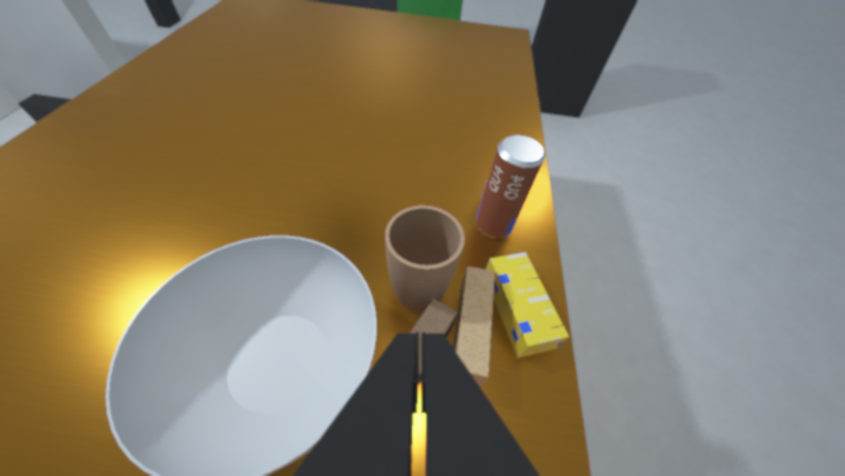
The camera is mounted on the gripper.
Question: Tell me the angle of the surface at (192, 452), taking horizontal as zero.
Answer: 54°

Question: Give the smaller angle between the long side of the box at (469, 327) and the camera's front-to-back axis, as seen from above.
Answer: 6°

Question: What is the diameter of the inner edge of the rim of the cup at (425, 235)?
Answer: 69mm

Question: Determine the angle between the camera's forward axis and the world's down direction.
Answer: 37°

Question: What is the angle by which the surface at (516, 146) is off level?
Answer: 0°

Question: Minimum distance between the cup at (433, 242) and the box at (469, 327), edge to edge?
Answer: 14mm

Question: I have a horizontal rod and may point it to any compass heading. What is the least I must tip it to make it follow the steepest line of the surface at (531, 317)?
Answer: 0°

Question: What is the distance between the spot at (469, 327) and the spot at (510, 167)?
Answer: 175mm

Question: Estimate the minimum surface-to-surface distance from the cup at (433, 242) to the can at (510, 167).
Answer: 86mm

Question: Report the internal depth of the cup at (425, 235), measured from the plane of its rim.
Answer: 102mm

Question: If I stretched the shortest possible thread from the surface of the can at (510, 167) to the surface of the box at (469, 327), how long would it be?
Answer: 81mm

